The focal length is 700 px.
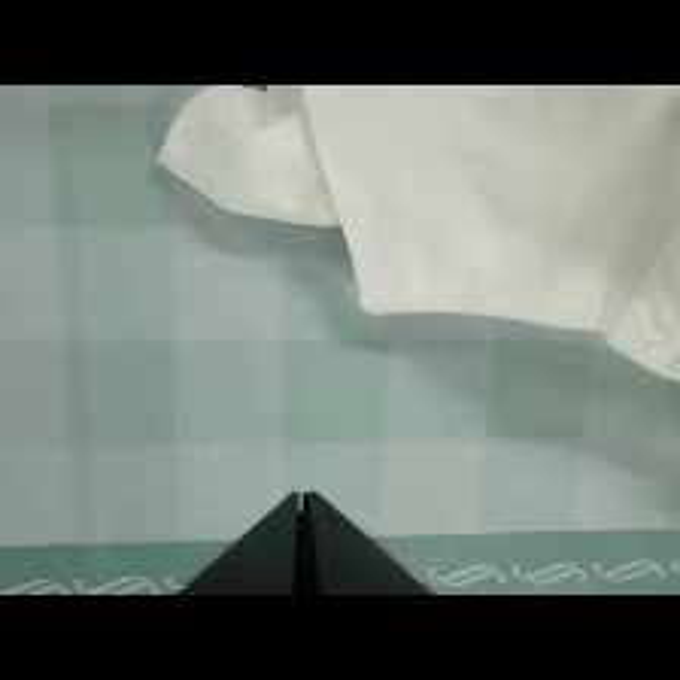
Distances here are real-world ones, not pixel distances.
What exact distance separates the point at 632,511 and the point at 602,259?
11.7 cm

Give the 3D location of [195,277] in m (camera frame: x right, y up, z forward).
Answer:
(-0.039, 0.040, 0.275)

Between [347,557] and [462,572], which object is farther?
[462,572]

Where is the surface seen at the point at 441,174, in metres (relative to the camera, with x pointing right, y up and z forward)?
(0.057, 0.079, 0.269)

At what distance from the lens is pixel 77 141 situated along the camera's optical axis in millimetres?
259

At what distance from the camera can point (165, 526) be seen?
0.298 metres

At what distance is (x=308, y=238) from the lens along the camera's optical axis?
0.907ft

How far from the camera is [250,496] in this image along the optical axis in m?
0.298

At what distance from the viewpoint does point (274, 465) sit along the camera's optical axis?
0.972ft

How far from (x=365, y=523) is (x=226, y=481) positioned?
0.211 ft

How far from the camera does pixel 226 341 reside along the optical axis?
282 mm

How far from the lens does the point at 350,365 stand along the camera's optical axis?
290mm

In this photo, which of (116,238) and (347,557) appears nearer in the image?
(347,557)

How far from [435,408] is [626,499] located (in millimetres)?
101

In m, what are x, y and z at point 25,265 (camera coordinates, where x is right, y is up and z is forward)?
(-0.103, 0.043, 0.267)

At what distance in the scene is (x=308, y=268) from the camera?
0.279 m

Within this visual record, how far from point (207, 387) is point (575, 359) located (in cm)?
15.7

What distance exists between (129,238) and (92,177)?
0.084 feet

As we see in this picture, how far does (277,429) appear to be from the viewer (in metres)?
0.293

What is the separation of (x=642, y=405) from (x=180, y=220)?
213 mm

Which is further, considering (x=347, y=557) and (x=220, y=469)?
(x=220, y=469)
